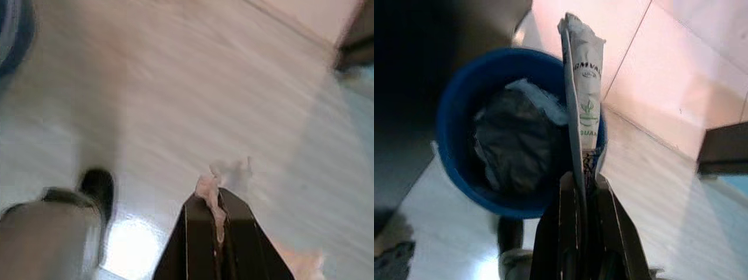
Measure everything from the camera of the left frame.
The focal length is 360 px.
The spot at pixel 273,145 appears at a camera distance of 64.2 cm.
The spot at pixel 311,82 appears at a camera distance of 65.1 cm.
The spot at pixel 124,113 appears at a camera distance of 60.9 cm.
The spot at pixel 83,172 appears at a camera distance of 61.0 cm.
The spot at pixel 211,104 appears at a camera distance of 62.5 cm.
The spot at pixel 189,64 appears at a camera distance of 62.0 cm.
